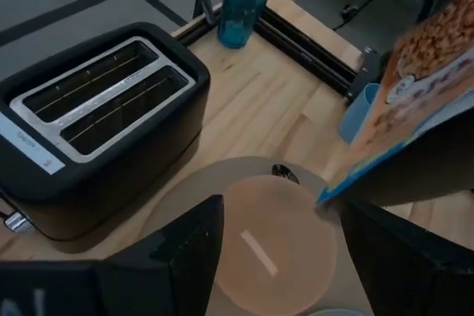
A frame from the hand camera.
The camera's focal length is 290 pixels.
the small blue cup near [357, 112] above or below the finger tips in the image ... Above.
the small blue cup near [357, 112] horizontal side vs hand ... Right.
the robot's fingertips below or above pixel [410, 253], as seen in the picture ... Above.
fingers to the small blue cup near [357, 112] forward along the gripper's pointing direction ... 0.409 m.
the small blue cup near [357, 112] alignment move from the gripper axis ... Right by 0.161 m / down by 0.037 m.
